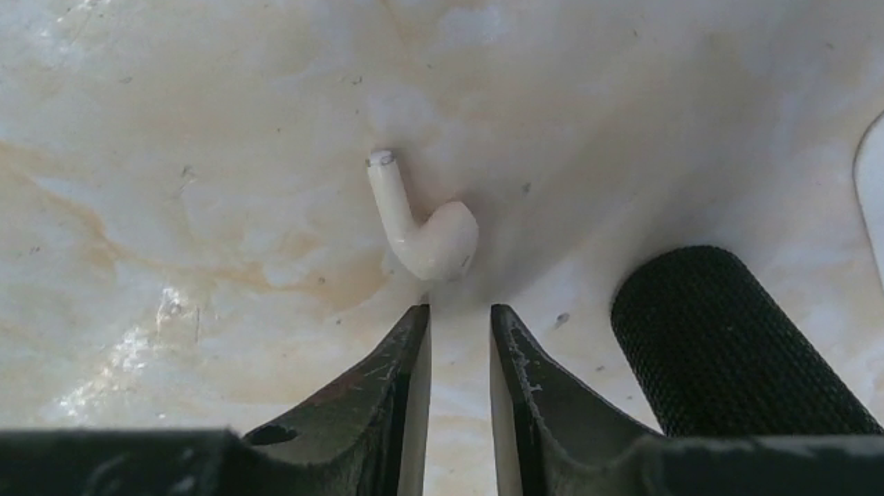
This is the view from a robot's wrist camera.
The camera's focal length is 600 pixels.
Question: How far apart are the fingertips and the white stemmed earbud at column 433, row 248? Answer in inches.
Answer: I'd put it at 0.9 inches.

